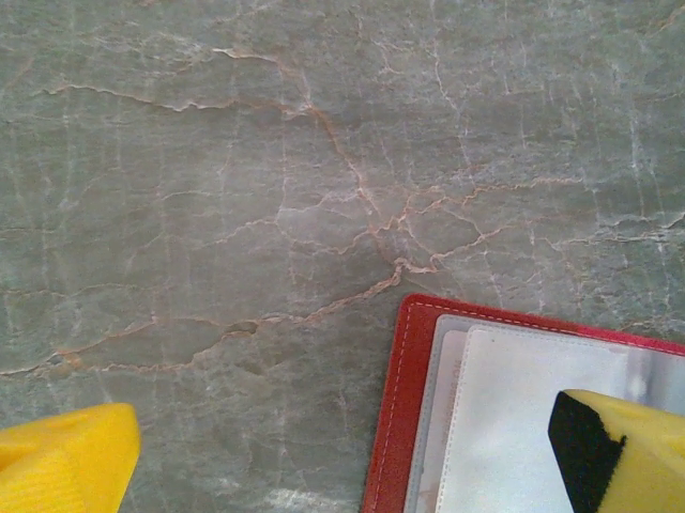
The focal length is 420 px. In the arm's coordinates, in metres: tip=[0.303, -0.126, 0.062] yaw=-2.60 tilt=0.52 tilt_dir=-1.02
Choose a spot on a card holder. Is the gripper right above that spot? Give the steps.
Card holder: at (398, 428)
Going straight down, the gripper lands at: (345, 368)
Gap right in the image ≈ 0.018 m
Gap up in the image ≈ -0.020 m
Image right, in the arm's axes = (cos(yaw), sin(yaw)) = (cos(-2.60), sin(-2.60)) = (-0.857, -0.516)
Image up, in the arm's axes = (-sin(yaw), cos(yaw)) = (0.516, -0.857)
Move = gap right × image right + gap up × image up = 0.018 × (-0.857, -0.516) + (-0.020) × (0.516, -0.857) = (-0.026, 0.008) m
Target = tip + move = (0.303, -0.126) + (-0.026, 0.008) = (0.277, -0.118) m
Distance to move = √((-0.026)² + 0.008²) = 0.027 m
Lined up (within 0.02 m)? 0.027 ≥ 0.02, so no
